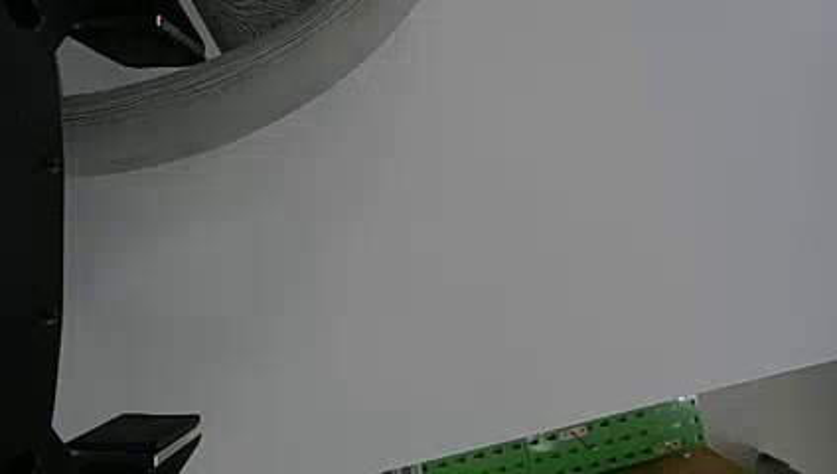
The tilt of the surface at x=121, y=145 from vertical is 28°.
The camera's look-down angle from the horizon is 86°.
